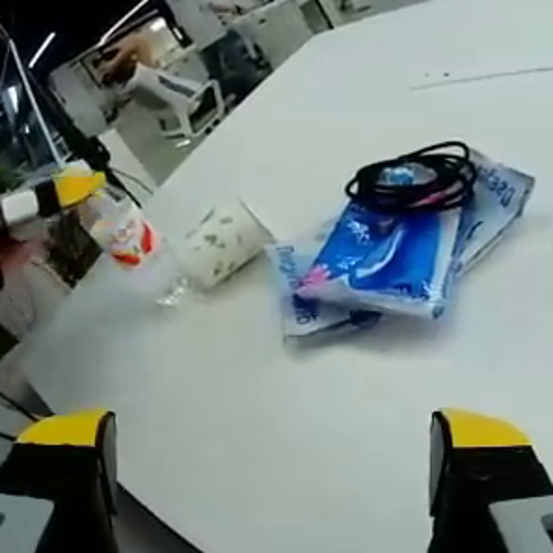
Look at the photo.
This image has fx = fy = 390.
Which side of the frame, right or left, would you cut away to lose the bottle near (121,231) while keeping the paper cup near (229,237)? Left.
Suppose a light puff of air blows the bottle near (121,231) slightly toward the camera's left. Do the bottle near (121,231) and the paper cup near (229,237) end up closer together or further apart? Further apart.
